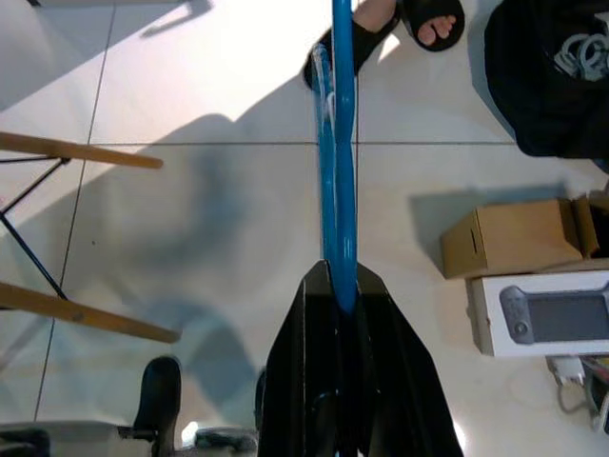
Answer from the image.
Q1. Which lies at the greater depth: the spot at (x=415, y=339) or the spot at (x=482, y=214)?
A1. the spot at (x=482, y=214)

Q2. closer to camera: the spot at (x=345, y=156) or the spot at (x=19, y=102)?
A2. the spot at (x=345, y=156)

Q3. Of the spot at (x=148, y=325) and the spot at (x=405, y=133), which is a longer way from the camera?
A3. the spot at (x=405, y=133)

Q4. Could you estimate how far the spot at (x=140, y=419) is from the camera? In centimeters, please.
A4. roughly 61.7 centimetres

